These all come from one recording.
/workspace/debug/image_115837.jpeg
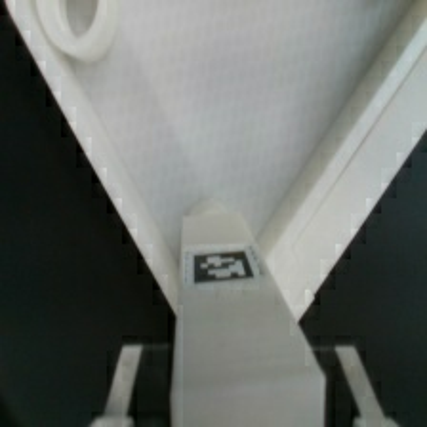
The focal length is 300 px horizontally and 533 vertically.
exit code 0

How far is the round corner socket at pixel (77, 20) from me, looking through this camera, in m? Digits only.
0.164
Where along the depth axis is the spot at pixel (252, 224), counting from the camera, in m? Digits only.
0.188
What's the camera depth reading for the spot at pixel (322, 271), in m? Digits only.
0.171
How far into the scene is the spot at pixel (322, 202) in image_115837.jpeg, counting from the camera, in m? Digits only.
0.167
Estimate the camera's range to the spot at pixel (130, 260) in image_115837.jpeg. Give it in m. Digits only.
0.183
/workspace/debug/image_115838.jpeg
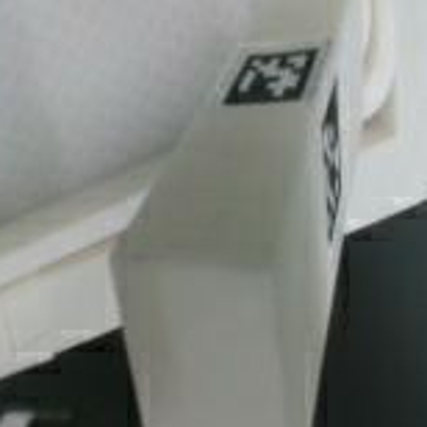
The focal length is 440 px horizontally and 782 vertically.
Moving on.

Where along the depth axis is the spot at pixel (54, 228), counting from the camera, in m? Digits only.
0.184
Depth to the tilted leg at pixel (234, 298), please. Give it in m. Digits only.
0.071
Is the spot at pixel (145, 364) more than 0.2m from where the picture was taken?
no
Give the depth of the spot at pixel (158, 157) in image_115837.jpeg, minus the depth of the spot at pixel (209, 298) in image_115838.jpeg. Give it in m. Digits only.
0.105
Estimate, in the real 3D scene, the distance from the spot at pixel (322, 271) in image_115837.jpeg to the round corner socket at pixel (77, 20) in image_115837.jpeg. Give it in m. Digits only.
0.156
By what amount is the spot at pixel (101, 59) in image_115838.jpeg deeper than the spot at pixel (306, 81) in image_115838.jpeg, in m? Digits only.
0.088
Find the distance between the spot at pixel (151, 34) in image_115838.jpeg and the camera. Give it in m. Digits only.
0.191
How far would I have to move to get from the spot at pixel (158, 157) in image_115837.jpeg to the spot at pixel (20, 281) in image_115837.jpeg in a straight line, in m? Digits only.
0.092
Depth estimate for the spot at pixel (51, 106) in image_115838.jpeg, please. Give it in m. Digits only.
0.195
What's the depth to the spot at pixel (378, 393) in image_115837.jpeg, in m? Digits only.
0.209
